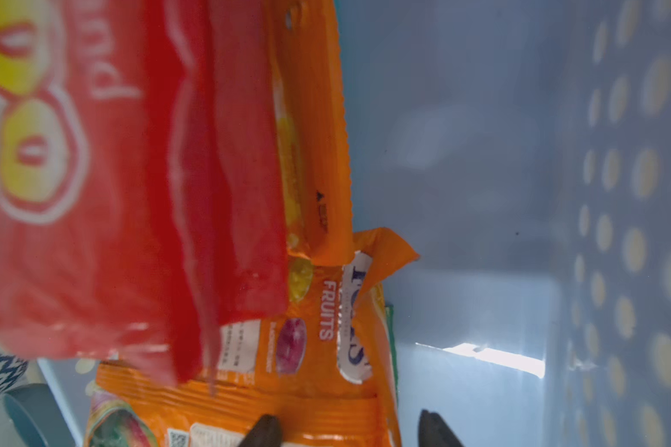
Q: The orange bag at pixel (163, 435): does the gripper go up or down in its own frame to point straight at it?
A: Down.
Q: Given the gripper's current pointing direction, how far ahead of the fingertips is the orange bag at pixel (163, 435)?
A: ~0.8 cm.
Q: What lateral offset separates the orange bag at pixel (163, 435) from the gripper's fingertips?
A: 7.3 cm left.
